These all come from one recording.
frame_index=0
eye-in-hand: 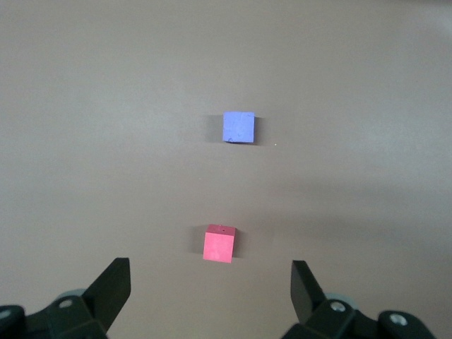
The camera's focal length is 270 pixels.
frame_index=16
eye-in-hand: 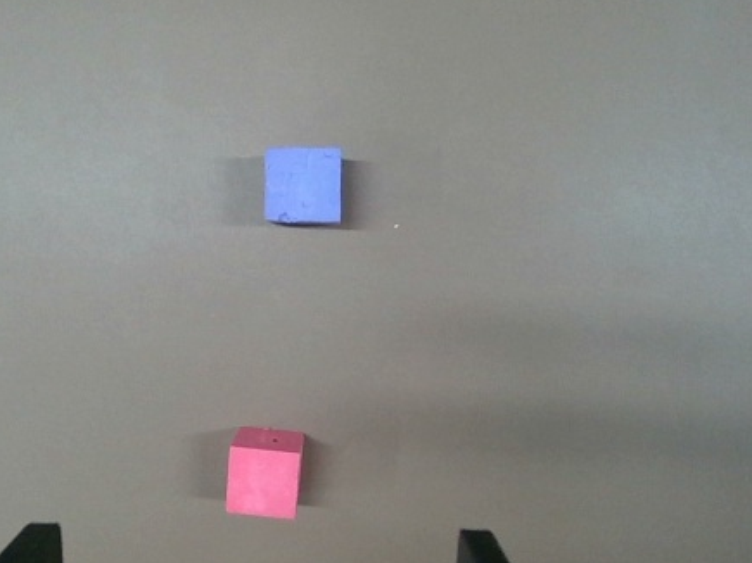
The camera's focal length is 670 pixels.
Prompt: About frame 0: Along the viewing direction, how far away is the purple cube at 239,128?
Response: 54.7 centimetres.

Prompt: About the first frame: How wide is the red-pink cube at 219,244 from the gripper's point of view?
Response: 6.2 centimetres.

